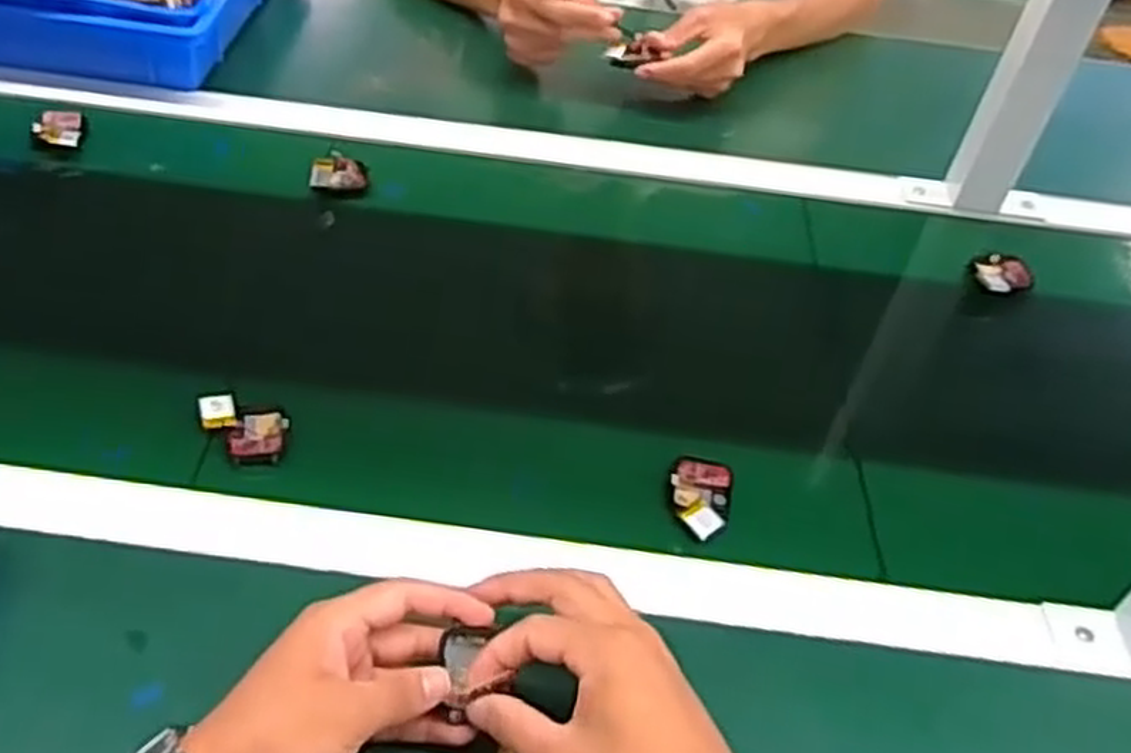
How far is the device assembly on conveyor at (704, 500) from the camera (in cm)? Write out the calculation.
Edges: (700, 459), (700, 542)
True span: about 5.1 cm
Span in the image = 542 - 459 = 83 px
Focal length: about 1000 px
Distance = focal length * true span / span in the image = 1000 * 5.1 / 83 = 61.4 cm
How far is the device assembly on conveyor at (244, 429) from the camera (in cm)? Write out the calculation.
Edges: (199, 423), (290, 423)
True span: about 5.7 cm
Span in the image = 290 - 199 = 91 px
Distance = focal length * true span / span in the image = 1000 * 5.7 / 91 = 62.6 cm
